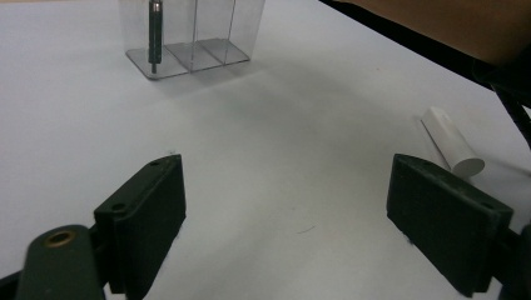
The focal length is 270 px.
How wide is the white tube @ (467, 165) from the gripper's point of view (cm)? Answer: 2.6cm.
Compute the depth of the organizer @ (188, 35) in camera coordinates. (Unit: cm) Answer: 24.3cm.
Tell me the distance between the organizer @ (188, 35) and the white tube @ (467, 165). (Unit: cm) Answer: 28.3cm.
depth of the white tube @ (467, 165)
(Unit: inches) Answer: 9.9in.
